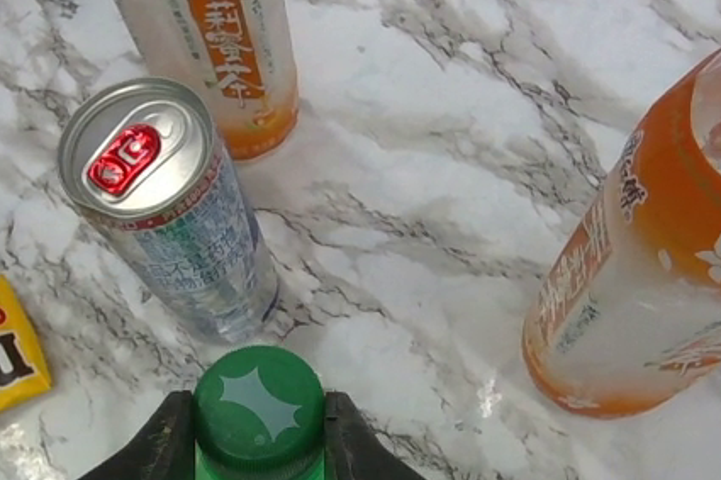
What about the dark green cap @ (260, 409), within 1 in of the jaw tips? yes
